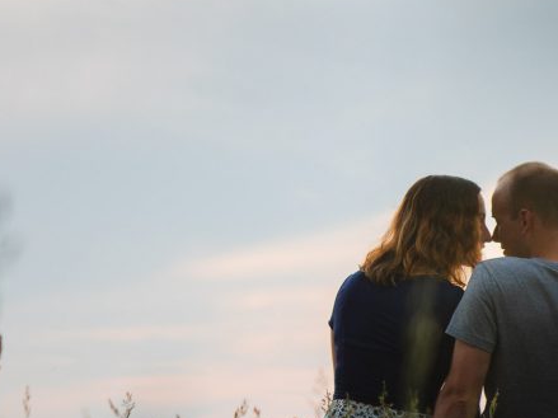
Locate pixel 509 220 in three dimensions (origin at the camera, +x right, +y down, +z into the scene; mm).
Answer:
(1266, 62, 6382)

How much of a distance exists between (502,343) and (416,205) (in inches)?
42.5

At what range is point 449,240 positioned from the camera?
21.4 ft

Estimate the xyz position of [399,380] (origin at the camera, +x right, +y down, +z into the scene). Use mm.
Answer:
(651, 931, 6249)

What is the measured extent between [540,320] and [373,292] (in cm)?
95

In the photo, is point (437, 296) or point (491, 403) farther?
point (437, 296)

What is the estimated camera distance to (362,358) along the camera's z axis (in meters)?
6.29

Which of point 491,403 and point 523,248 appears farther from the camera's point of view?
point 523,248

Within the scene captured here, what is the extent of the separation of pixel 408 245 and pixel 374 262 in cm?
22

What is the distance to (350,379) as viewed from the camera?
634 centimetres

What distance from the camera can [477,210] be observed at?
21.7 ft

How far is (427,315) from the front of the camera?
6251 millimetres

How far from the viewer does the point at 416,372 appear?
6.18m

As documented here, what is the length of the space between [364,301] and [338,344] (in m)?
0.30

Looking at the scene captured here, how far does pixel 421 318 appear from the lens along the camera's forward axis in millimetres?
6233

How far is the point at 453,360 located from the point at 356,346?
0.62m

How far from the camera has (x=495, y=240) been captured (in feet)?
21.6

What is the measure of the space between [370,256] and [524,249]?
871 millimetres

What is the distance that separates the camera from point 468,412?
18.9ft

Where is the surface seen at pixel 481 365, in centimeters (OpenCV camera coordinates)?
(101, 79, 583)
